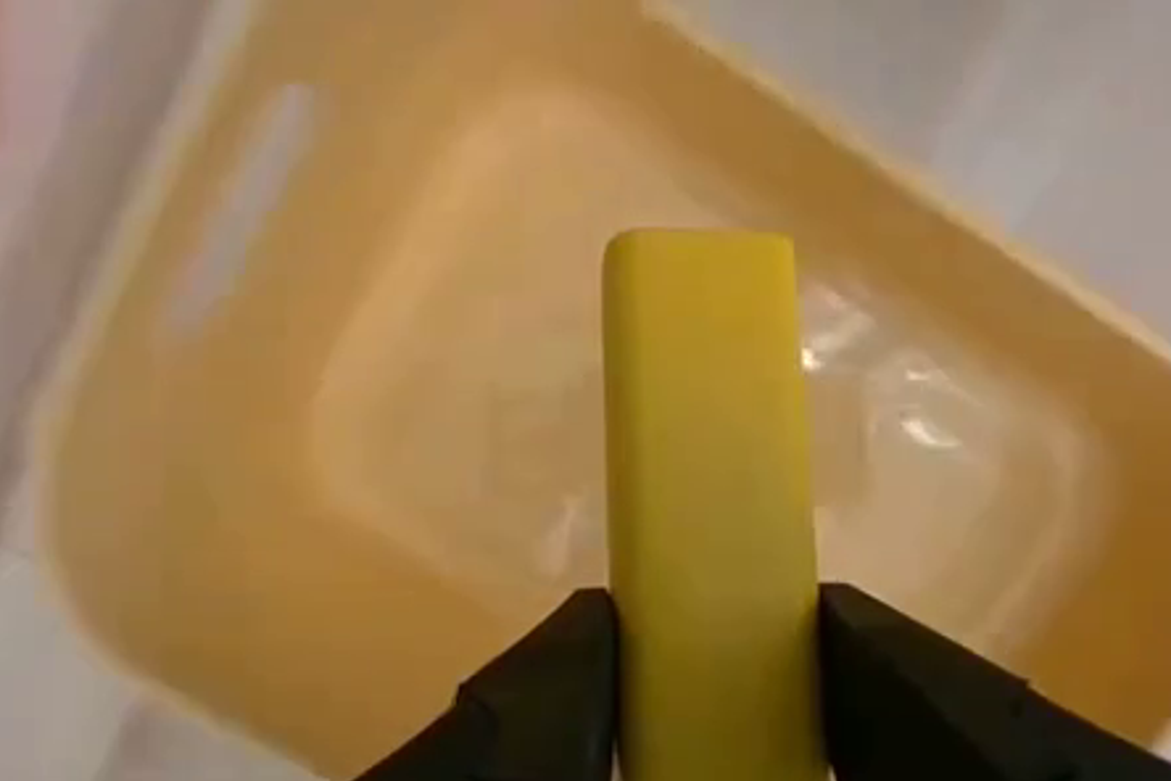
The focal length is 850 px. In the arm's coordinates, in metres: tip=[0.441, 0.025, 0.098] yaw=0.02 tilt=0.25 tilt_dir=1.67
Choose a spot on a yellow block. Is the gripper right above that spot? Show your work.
Yellow block: pixel (710, 444)
Where the gripper would land: (711, 623)
Offset right in the picture ≈ -0.001 m
Offset up in the picture ≈ 0.023 m
Picture right, in the arm's axes = (cos(yaw), sin(yaw)) = (cos(0.02), sin(0.02)) = (1.000, 0.020)
Picture up, in the arm's axes = (-sin(yaw), cos(yaw)) = (-0.020, 1.000)
Move = offset right × picture right + offset up × picture up = -0.001 × (1.000, 0.020) + 0.023 × (-0.020, 1.000) = (-0.001, 0.023) m
New position = tip + move = (0.441, 0.025) + (-0.001, 0.023) = (0.440, 0.048) m
Length of the move = √((-0.001)² + 0.023²) = 0.023 m
Lined up (within 0.02 m)? 0.023 ≥ 0.02, so no
